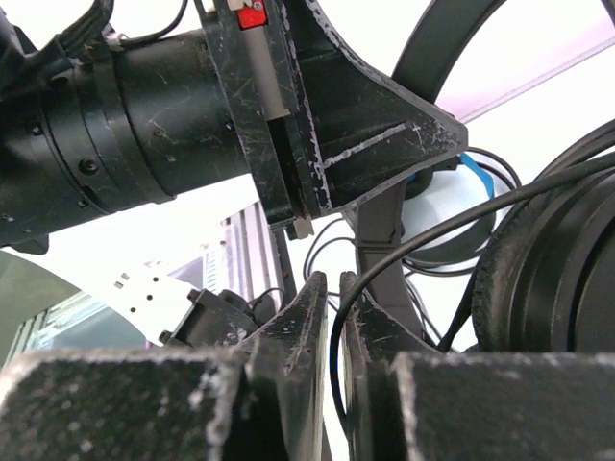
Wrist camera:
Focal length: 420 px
In this image, is the spot at pixel (x=205, y=210) over 100 cm away from the camera? Reply YES or NO. NO
In this image, is the spot at pixel (x=137, y=310) over 90 cm away from the camera? Reply YES or NO. NO
In this image, is the spot at pixel (x=494, y=218) over 70 cm away from the camera? Reply YES or NO. NO
In this image, is the spot at pixel (x=146, y=114) over 35 cm away from the camera? Reply YES or NO. NO
In this image, is the spot at pixel (x=213, y=265) over 30 cm away from the camera? Reply YES or NO. YES
In this image, is the spot at pixel (x=521, y=180) over 100 cm away from the camera? Reply YES or NO. NO
